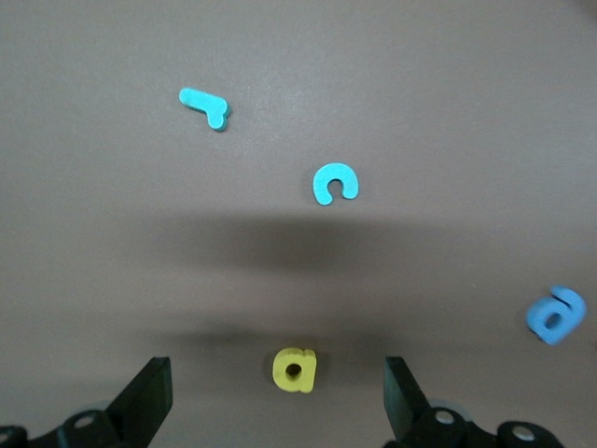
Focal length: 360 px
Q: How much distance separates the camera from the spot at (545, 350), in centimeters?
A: 22.6 centimeters
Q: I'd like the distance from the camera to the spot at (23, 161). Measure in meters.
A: 0.196 meters
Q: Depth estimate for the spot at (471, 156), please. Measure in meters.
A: 0.206 meters
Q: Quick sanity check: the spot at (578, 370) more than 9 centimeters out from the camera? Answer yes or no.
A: yes
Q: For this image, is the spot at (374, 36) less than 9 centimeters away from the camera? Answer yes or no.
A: no
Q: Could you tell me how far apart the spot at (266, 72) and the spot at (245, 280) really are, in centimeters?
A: 11.7 centimeters
